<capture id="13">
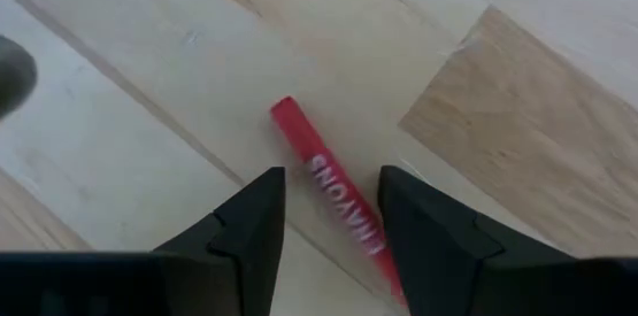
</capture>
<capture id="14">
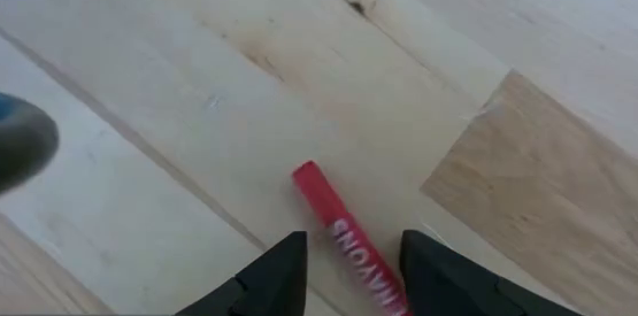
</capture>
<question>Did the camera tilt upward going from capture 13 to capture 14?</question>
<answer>yes</answer>
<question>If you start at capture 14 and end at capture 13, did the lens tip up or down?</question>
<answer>down</answer>
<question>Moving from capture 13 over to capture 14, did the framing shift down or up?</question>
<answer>up</answer>
